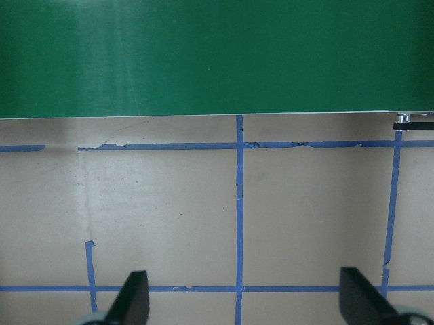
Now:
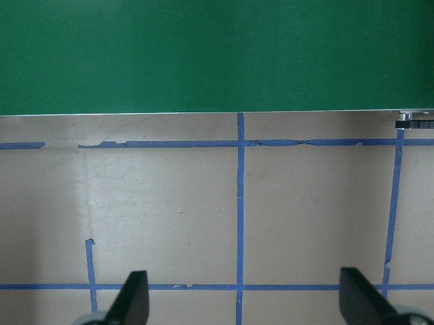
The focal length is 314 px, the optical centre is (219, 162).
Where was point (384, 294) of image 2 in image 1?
[384, 295]
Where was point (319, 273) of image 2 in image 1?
[319, 274]
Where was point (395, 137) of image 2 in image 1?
[393, 138]
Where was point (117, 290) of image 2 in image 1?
[117, 292]
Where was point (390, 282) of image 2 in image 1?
[389, 283]
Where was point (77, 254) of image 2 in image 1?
[77, 256]
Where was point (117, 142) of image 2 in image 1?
[117, 144]
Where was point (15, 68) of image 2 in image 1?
[16, 72]
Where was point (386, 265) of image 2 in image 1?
[385, 266]
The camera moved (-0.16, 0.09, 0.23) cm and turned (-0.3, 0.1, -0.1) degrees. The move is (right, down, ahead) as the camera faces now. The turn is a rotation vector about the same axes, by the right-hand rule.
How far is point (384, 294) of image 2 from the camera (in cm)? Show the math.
In image 1: (384, 295)
Lens distortion: small
With the camera's turn undone = (384, 295) rotated by (0.3, -0.1, 0.1) degrees = (383, 293)
Shift in x = 383 - 384 = -1 px, too small to triangulate
Estimated depth: about 52.1 cm
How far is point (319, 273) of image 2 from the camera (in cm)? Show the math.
In image 1: (319, 274)
Lens distortion: small
With the camera's turn undone = (319, 274) rotated by (0.3, -0.1, 0.1) degrees = (318, 272)
Shift in x = 318 - 319 = -1 px, too small to triangulate
Estimated depth: about 51.6 cm
